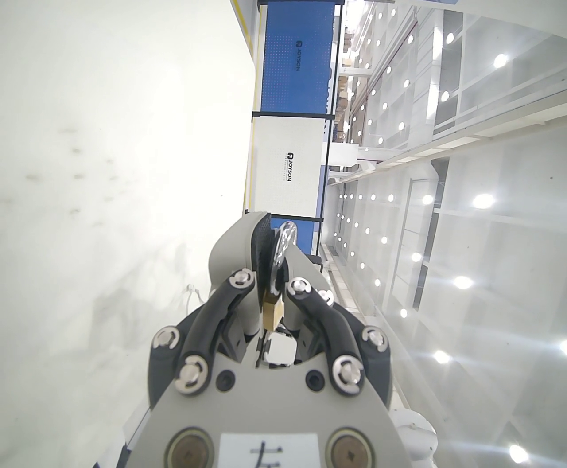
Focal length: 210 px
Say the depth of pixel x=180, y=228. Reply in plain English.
Its depth is about 11.6 in.

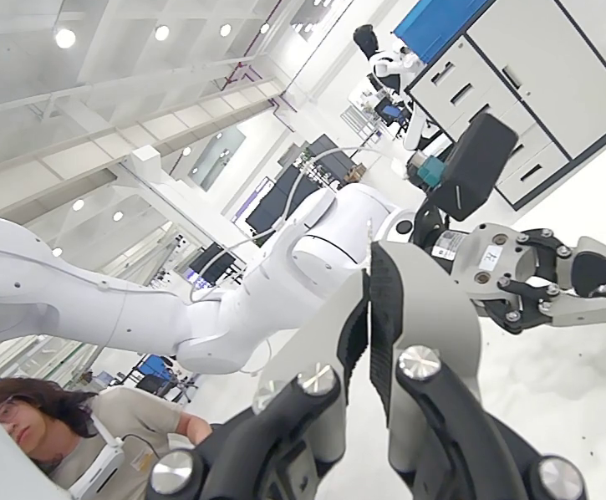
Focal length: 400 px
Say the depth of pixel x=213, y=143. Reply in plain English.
Its depth is about 230.6 in.

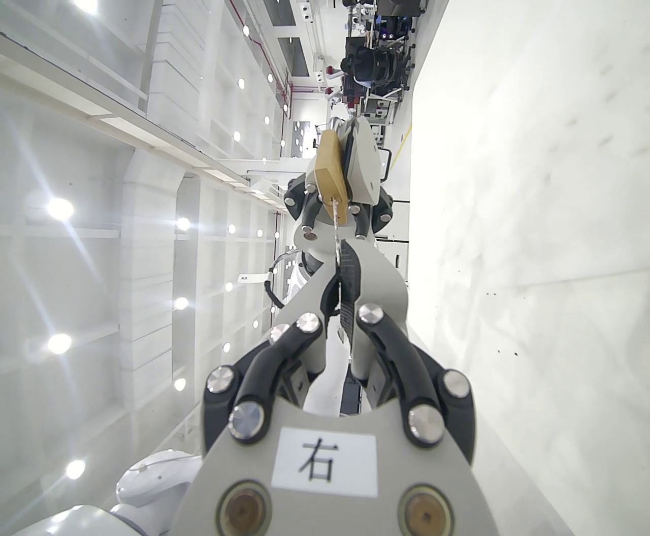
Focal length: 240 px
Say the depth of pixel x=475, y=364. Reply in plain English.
Its depth is about 11.2 in.

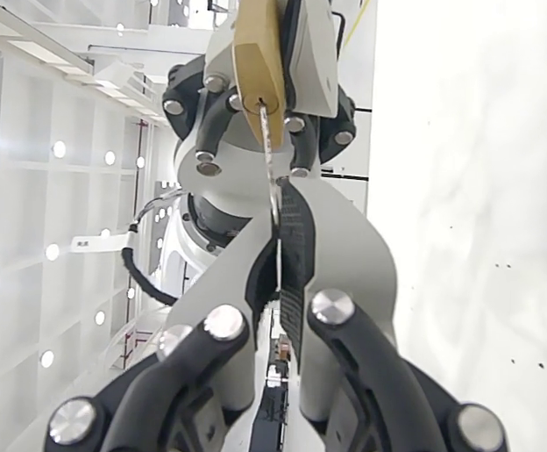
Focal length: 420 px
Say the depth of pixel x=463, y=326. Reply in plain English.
Its depth is about 12.9 in.

